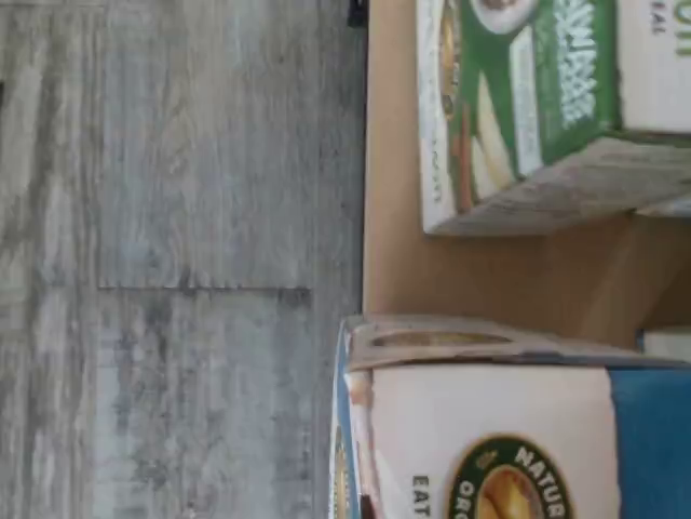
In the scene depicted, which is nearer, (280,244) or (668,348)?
(668,348)

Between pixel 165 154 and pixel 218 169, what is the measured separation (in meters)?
0.034

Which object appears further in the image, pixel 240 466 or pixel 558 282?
pixel 240 466

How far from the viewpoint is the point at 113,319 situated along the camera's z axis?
40.6 cm

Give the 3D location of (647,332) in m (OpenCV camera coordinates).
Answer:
(0.151, 0.031, 0.338)

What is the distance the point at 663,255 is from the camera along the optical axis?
34.6 cm

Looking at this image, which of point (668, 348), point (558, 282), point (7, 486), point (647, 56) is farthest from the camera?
point (7, 486)

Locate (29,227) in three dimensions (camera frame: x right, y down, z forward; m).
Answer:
(-0.202, -0.027, 0.408)

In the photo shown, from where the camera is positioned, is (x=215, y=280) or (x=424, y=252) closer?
(x=424, y=252)

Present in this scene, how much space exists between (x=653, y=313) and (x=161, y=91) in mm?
320

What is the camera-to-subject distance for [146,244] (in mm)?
410

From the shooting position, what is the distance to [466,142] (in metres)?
0.236

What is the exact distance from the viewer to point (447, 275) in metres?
0.338

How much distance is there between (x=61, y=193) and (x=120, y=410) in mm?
140

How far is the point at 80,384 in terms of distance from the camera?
0.403 m

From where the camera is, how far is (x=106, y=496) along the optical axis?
0.399 metres

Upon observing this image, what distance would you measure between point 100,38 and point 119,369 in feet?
0.687

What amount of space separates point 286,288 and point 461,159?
0.643 feet

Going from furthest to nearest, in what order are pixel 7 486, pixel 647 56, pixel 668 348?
1. pixel 7 486
2. pixel 668 348
3. pixel 647 56

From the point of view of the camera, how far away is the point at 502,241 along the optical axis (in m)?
0.341

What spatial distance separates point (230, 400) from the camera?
0.407 metres

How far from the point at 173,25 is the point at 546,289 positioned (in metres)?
0.285

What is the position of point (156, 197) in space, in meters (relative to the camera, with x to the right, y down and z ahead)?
(-0.126, -0.047, 0.412)
